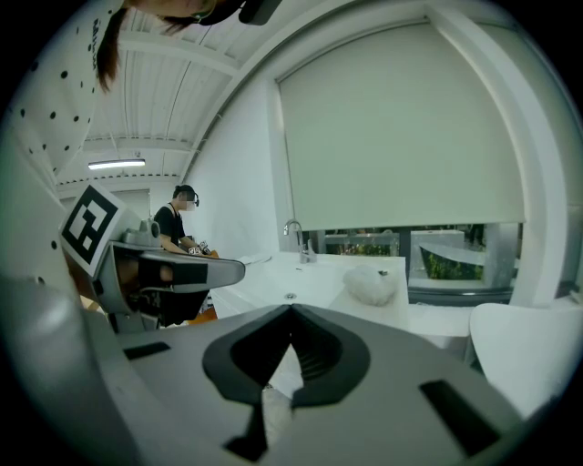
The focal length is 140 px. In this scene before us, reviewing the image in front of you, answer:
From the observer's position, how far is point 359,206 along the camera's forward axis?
0.765m

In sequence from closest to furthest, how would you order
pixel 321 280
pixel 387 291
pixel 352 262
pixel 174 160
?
1. pixel 387 291
2. pixel 321 280
3. pixel 352 262
4. pixel 174 160

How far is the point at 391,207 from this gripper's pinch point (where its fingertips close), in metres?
0.794

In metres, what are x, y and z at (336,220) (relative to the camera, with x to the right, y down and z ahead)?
(0.284, -0.089, 0.871)

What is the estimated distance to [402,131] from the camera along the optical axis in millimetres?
527

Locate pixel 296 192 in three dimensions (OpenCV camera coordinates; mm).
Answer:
(26, -328, 1045)

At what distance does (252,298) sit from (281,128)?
1.291m

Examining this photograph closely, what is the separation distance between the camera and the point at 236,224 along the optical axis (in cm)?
136.3

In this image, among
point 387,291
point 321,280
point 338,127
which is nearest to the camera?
point 387,291

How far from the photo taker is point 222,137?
1.432 m

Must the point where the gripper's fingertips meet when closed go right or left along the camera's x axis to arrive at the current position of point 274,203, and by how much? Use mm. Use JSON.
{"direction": "left", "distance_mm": 127}

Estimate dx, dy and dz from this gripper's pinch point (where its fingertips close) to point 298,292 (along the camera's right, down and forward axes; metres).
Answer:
(0.029, 0.192, 0.443)

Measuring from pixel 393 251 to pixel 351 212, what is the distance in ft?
2.396

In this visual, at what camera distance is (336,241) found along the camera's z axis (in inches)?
58.83

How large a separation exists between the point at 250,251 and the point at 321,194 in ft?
2.697

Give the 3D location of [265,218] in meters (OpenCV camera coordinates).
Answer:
(-0.216, -0.121, 1.056)

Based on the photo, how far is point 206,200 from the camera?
1951 mm

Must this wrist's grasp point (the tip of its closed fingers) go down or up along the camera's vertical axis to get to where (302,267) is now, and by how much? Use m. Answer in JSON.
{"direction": "down", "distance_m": 0.130}

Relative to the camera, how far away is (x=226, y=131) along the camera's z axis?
1.369 meters

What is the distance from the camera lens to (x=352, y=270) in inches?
17.72

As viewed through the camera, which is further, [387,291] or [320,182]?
[320,182]

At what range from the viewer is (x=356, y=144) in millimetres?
704

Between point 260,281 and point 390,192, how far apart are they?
864mm

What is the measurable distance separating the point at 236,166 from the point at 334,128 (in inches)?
38.87

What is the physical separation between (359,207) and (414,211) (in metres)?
0.310

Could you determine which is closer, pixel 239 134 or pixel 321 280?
pixel 321 280
